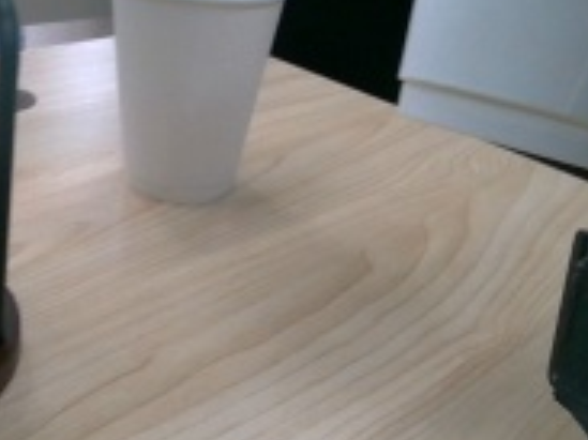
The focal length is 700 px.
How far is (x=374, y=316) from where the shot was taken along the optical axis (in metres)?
0.306

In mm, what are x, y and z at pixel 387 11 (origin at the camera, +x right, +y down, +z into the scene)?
(159, -371, 1303)

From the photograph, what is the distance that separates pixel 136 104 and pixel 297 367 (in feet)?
0.507

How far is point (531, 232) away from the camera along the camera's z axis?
402 millimetres

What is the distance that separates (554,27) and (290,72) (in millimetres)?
432

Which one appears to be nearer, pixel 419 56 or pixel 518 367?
pixel 419 56

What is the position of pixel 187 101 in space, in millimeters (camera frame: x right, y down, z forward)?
(-51, -56, 328)

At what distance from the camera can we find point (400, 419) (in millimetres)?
253

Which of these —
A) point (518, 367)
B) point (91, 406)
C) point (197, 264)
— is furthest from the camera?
point (197, 264)

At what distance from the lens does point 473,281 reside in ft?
1.135

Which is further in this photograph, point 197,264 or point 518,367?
point 197,264

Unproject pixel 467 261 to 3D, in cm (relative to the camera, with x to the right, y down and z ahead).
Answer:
(8.3, 2.1, 36.1)

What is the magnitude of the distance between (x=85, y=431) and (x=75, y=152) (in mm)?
216

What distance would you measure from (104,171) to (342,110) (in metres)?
0.208

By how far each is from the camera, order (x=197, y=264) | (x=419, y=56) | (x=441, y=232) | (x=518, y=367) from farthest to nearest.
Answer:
(x=441, y=232), (x=197, y=264), (x=518, y=367), (x=419, y=56)

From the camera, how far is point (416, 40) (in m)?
0.191

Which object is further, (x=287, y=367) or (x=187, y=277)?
(x=187, y=277)

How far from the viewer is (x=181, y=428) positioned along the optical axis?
22.8cm

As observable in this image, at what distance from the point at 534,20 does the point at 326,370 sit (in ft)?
0.482

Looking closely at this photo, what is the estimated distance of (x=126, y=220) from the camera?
0.338 metres

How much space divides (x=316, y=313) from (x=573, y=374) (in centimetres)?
20.3

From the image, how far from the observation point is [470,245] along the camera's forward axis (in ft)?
1.239

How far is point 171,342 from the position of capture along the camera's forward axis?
265 mm
